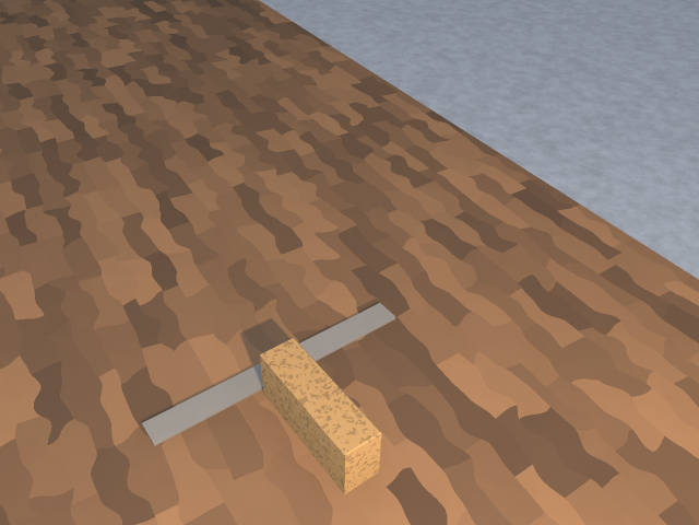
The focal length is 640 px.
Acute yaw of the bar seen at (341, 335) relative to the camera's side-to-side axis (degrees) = 36 deg
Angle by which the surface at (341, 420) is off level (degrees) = 0 deg
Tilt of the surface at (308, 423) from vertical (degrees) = 0 deg
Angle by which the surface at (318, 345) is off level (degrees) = 0 deg
